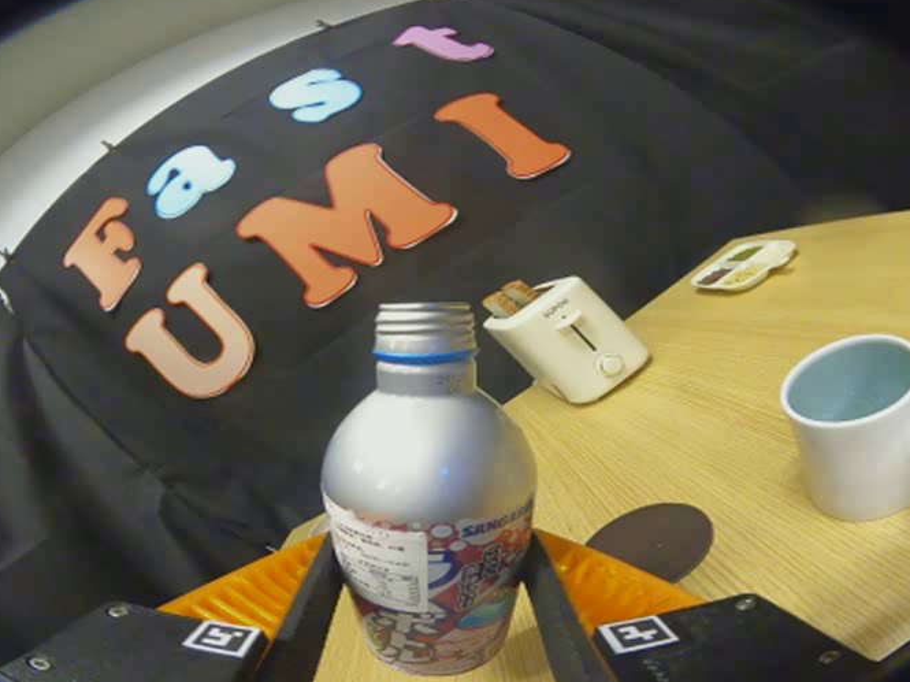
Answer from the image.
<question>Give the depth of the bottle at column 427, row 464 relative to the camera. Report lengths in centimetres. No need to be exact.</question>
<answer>Somewhere near 11cm.</answer>
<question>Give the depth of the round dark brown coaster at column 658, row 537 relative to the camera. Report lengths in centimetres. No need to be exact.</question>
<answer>Somewhere near 26cm.</answer>
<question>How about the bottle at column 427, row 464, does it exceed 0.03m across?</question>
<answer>Yes.</answer>
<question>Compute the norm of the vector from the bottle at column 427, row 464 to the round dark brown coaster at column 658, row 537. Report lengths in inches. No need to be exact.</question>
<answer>I'd say 10in.</answer>
